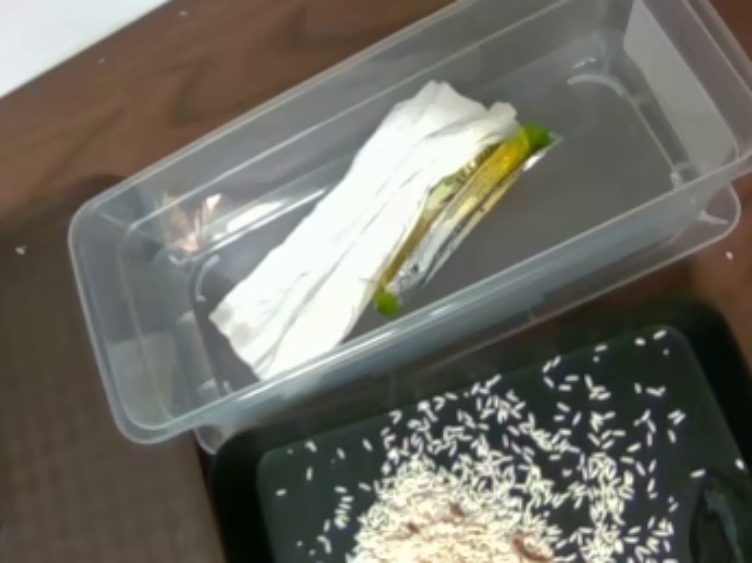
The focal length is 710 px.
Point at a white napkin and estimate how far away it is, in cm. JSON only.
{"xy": [285, 316], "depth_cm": 40.8}
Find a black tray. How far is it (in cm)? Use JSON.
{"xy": [692, 364], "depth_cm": 35.6}
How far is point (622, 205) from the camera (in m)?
0.382
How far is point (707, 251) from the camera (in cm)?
36.9
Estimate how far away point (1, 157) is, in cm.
52.9
